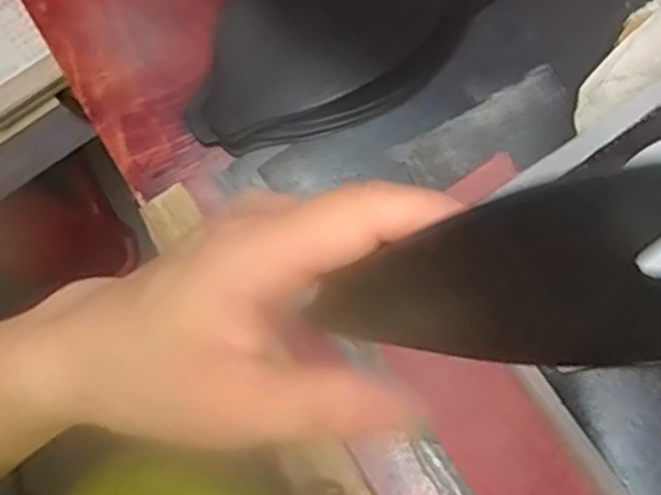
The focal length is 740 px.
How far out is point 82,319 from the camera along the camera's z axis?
225 millimetres

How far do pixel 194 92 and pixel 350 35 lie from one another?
105mm

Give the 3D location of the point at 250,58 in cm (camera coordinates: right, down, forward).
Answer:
(-5.1, -12.1, 46.3)

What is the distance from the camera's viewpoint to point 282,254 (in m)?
0.190

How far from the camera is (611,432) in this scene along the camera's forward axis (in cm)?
38.6

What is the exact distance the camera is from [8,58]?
2.203ft

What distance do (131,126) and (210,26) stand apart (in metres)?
0.081

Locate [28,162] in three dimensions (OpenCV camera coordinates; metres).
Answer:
(-0.311, -0.090, 0.772)

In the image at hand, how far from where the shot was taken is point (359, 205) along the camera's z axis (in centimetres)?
18.6

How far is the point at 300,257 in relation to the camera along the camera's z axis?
0.625 feet

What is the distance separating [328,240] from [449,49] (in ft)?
0.986

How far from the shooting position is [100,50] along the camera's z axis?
46.6 cm

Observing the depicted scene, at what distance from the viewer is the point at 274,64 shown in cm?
46.2

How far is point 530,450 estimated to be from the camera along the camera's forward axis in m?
0.425

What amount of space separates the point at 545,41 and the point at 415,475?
273 millimetres

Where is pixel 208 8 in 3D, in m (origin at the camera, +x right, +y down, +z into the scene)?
(-0.078, -0.154, 0.467)
